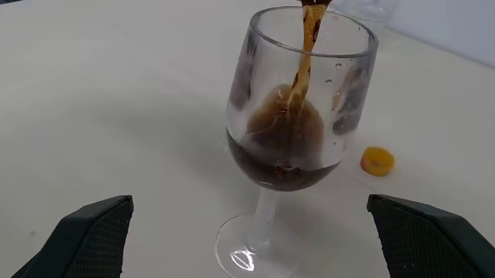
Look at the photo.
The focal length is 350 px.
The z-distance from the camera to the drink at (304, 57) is 14.4 cm.
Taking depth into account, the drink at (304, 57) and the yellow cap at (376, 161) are 24.2 cm apart.
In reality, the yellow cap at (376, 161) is 3.2 cm wide.
